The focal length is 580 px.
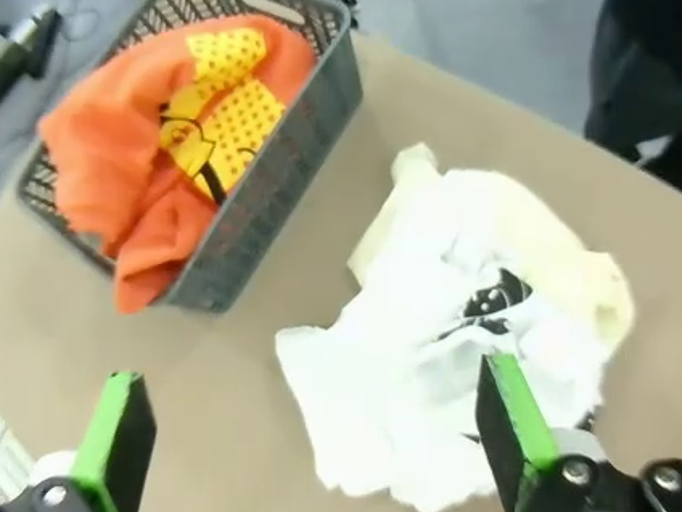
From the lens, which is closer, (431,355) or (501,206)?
(431,355)

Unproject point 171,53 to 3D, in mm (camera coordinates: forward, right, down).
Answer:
(431, -135, -159)

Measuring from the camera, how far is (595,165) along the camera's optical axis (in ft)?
1.68

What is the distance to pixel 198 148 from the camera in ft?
1.63

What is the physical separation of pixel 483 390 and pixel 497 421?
0.01 metres

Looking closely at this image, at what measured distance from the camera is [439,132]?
0.56m

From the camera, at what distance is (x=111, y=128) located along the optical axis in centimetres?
42.7

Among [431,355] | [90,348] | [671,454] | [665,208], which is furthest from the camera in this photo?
[90,348]

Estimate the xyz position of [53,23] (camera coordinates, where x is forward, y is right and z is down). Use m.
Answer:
(1.878, -1.073, -0.854)

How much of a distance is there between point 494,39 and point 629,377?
4.220 feet

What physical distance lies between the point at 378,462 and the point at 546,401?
0.445ft

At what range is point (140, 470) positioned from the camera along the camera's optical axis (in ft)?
0.41

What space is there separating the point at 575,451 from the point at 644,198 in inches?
18.38

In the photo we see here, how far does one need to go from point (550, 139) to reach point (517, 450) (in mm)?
478

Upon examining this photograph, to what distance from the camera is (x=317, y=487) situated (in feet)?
1.65

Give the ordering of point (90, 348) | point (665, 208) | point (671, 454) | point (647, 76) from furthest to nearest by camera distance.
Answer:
point (647, 76)
point (90, 348)
point (665, 208)
point (671, 454)

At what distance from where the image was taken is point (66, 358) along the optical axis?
0.59 metres

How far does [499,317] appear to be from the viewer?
1.317 ft

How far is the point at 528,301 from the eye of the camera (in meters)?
0.40

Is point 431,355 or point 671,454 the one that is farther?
point 671,454

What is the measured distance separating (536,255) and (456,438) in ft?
0.51

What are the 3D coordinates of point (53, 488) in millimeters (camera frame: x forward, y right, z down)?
(94, -53, 44)

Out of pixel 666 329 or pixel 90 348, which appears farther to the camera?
pixel 90 348
